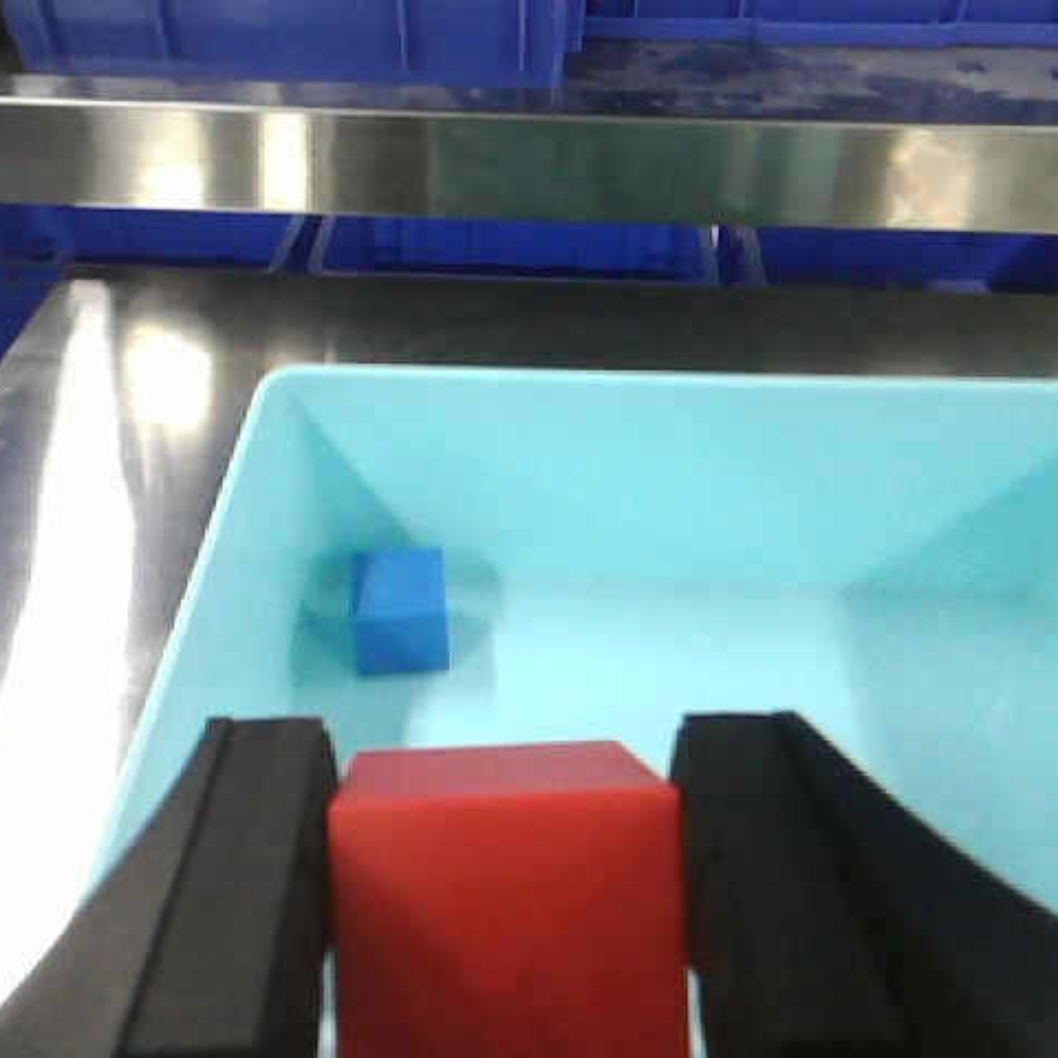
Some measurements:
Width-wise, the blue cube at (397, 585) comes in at 3.4 cm.
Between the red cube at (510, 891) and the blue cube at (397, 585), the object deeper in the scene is the blue cube.
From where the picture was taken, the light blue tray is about 43.7 cm away.
